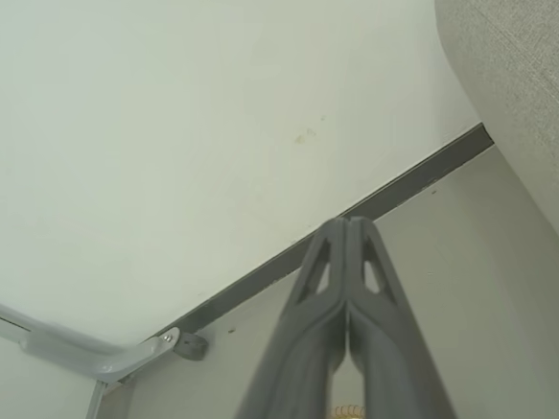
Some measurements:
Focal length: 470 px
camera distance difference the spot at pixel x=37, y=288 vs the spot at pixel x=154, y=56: 297 mm
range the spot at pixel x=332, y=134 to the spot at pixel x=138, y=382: 724 mm
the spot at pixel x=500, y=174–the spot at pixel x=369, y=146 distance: 211 mm
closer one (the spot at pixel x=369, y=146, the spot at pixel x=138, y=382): the spot at pixel x=369, y=146
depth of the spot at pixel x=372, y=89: 666 mm
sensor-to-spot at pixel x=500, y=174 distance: 685 mm
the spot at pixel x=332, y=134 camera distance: 719 mm
